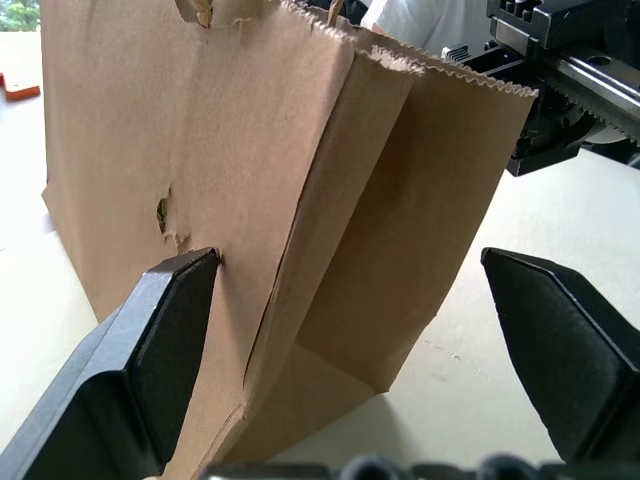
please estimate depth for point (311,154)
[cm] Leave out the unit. 7.1
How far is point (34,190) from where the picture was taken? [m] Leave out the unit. 0.270
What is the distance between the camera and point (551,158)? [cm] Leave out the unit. 15.0
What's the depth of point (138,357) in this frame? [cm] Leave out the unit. 6.1
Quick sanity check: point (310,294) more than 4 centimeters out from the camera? yes
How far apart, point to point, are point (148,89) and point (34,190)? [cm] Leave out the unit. 20.5
